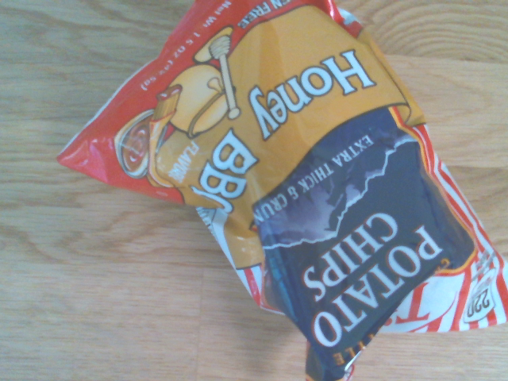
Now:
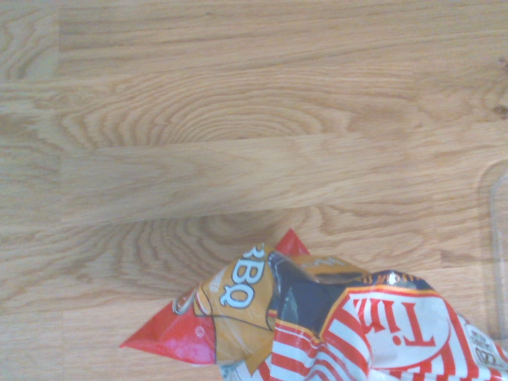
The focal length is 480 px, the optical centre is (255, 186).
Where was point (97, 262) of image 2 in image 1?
hidden
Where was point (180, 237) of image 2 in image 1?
hidden
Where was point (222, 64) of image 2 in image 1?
out of view
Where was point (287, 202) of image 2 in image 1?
out of view
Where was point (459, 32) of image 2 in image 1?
out of view
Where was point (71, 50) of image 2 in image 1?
out of view
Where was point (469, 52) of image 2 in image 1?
out of view
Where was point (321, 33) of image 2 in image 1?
out of view
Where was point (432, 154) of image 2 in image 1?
out of view
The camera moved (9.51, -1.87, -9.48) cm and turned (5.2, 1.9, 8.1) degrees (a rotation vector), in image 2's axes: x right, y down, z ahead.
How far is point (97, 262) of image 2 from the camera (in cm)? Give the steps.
Match in image 1: hidden, so can't triangulate
Depth ~ 30.7 cm
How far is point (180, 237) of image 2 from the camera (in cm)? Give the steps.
Match in image 1: hidden, so can't triangulate
Depth ~ 31.6 cm
